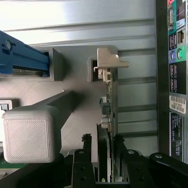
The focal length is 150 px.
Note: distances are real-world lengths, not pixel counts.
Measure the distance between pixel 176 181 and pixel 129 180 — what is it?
0.03 metres

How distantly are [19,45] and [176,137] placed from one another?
0.713 feet

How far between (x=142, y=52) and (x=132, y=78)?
38 millimetres

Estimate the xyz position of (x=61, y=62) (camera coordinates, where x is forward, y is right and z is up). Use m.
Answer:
(0.205, -0.043, 0.042)

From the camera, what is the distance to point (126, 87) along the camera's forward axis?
221 mm

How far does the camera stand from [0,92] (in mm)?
217

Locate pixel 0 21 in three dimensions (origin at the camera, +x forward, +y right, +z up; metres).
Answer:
(0.214, -0.131, 0.102)

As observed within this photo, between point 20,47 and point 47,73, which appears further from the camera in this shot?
point 47,73

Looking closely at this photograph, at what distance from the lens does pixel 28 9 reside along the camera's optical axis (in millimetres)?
212

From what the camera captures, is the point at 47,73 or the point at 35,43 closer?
the point at 47,73

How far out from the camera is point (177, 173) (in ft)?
0.28

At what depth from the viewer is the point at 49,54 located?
6.86 inches

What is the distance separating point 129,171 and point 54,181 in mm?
49

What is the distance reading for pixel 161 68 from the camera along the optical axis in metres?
0.20

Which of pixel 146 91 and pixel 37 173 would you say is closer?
pixel 37 173

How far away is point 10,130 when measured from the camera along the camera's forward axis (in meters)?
0.08

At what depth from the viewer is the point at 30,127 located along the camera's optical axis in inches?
3.09
